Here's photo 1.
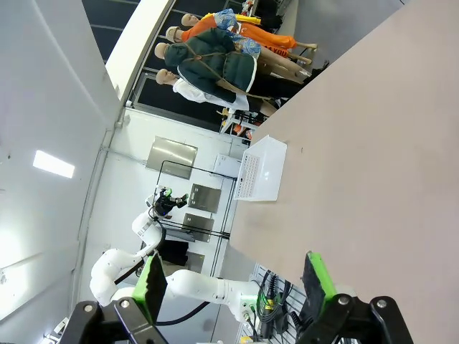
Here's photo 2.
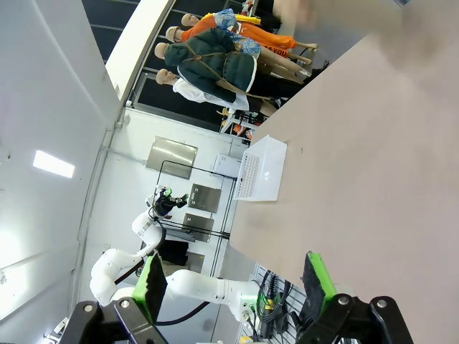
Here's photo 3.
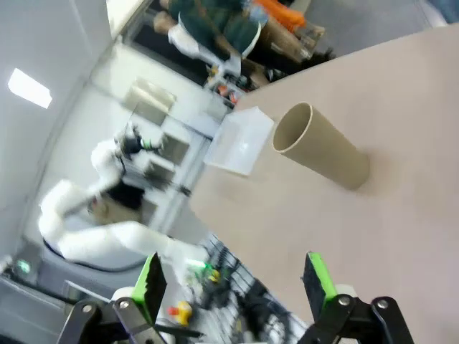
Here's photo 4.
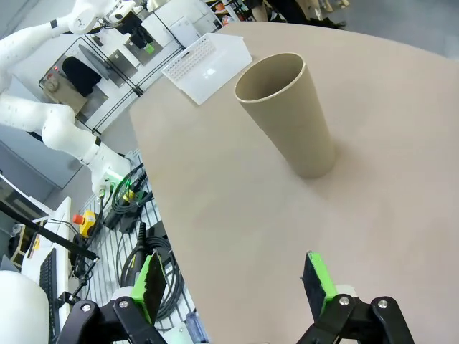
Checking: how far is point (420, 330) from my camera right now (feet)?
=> Point (420, 330) sits about 0.6 feet away.
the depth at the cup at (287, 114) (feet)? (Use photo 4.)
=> Its depth is about 0.8 feet.
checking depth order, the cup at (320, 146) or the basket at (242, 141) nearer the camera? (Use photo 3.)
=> The cup, it seems.
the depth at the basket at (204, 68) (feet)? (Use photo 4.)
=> Looks like 2.0 feet.
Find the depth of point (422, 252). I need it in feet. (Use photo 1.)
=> Roughly 0.9 feet.
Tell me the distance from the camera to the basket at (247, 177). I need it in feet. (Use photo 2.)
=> The basket at (247, 177) sits about 3.3 feet away.
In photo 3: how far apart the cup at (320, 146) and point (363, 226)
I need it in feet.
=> Estimated: 0.5 feet.
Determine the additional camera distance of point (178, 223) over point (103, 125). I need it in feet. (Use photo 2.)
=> It's 1.9 feet farther away.
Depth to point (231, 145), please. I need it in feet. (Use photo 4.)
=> I'd estimate 1.6 feet.
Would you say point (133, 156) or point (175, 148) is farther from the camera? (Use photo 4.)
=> Point (133, 156) is the more distant one.
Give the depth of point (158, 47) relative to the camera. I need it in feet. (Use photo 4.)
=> Roughly 11.4 feet.
